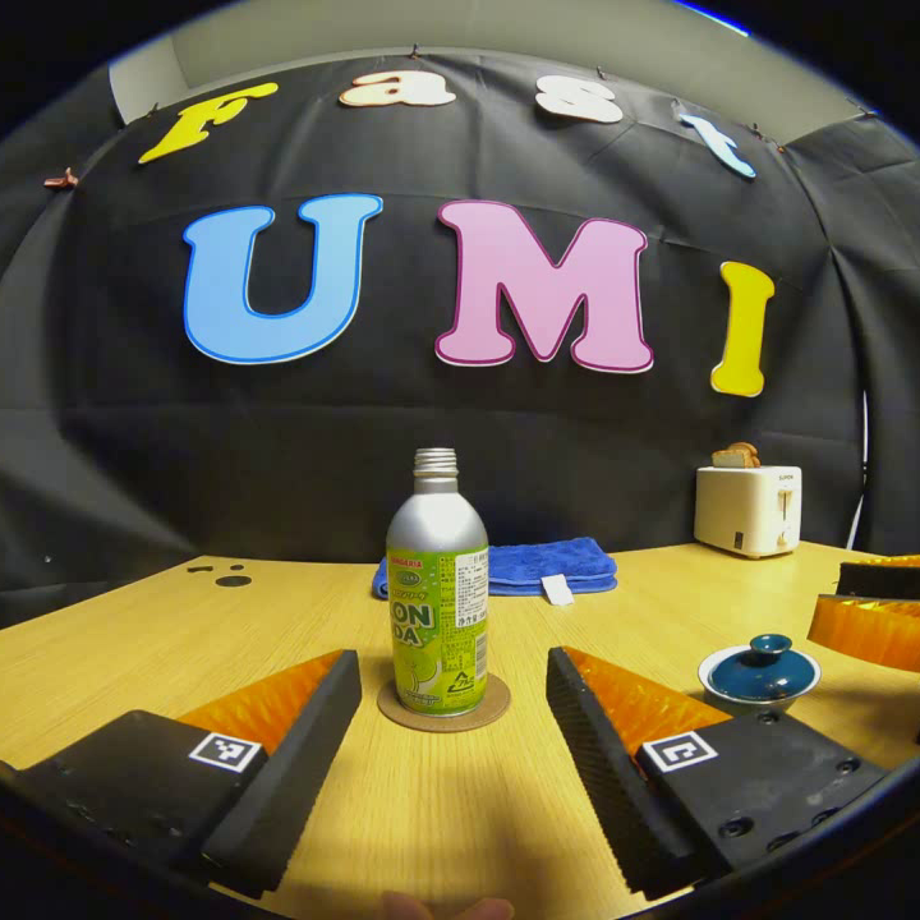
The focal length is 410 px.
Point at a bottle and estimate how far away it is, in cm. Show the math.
Pixel: (437, 601)
Opposite edges: (389, 584), (489, 582)
Size in the image = sqrt((489 - 389)^2 + (584 - 582)^2) = 100 px
True size ≈ 5.9 cm
Distance = focal length * true size / size in the image = 410 * 5.9 / 100 = 24.2 cm
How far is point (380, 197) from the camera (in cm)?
54.4
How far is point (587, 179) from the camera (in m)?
0.577
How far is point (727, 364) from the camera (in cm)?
63.1
